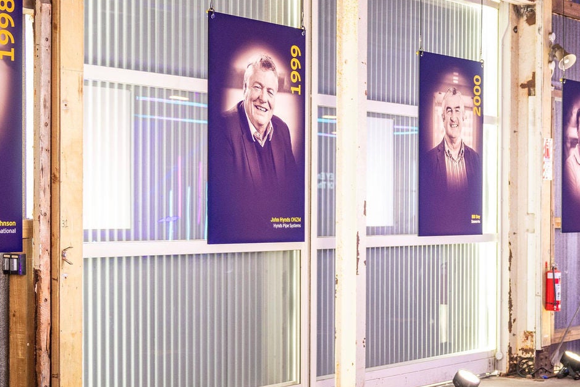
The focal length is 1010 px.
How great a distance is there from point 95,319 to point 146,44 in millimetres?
2142

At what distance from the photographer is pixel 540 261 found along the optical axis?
11.5 metres

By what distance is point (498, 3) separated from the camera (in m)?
11.6

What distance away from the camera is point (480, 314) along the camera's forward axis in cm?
1148

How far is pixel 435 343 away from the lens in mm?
10763

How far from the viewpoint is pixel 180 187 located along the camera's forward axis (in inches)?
321

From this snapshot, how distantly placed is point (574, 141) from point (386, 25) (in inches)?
116

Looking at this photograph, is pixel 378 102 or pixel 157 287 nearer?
pixel 157 287

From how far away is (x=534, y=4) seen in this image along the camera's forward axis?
11583 millimetres

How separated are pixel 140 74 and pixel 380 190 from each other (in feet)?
10.6

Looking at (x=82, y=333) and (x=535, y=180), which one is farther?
(x=535, y=180)

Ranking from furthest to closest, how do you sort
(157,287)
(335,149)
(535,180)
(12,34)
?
(535,180) → (335,149) → (157,287) → (12,34)

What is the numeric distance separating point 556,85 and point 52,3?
23.4 feet

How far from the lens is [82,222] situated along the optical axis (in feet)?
22.7

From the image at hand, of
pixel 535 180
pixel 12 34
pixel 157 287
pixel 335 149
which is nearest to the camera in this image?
pixel 12 34

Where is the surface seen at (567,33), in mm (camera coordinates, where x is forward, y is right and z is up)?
(12451, 3473, 2002)

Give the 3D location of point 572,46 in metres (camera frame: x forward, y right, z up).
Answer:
(12.59, 3.58, 1.85)

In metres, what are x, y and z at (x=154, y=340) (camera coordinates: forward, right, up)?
(7.85, -1.05, -1.14)

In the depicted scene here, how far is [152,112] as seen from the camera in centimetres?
794

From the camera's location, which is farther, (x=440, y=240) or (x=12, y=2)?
(x=440, y=240)

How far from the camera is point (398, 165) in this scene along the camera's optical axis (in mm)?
10394

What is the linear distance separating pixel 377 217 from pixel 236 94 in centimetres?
265

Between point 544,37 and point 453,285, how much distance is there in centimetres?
309
